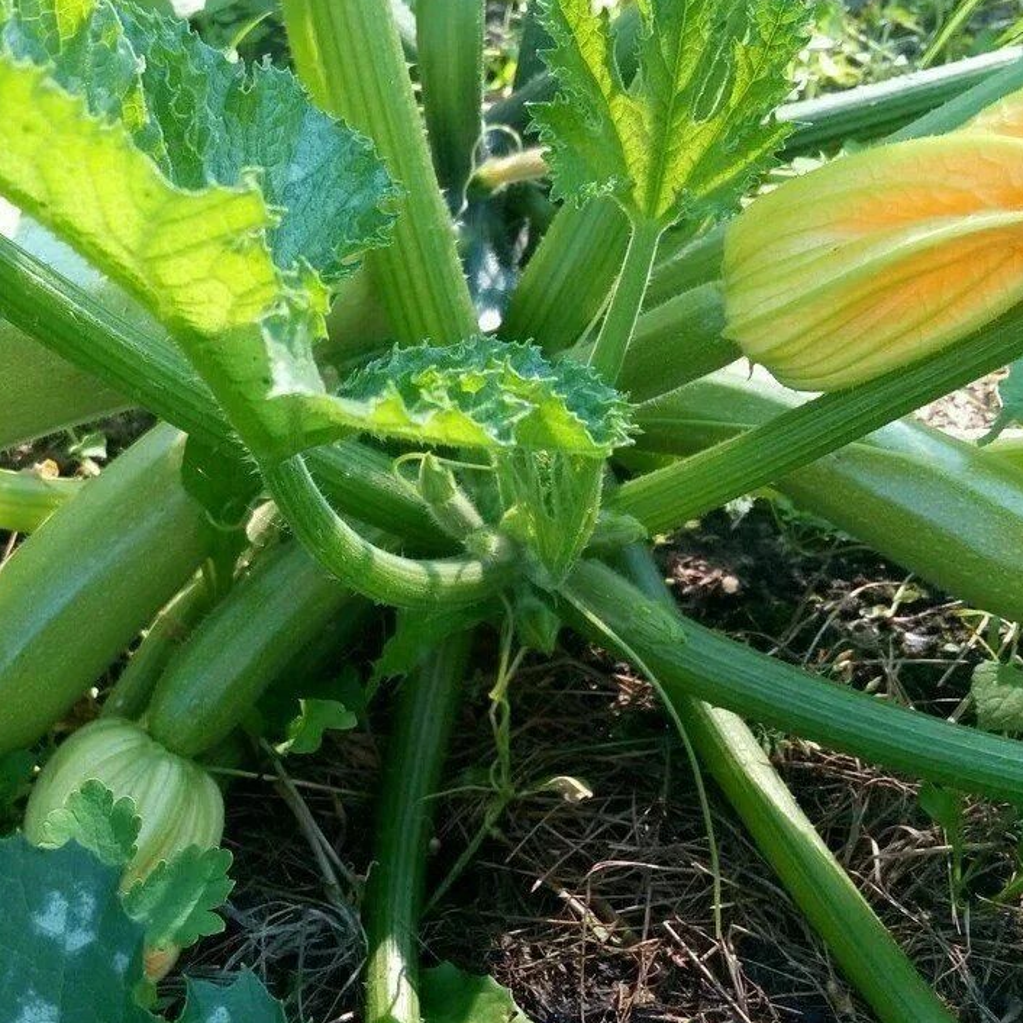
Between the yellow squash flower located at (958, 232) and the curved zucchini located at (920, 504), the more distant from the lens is the curved zucchini.
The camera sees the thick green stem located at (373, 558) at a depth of 60.5 cm.
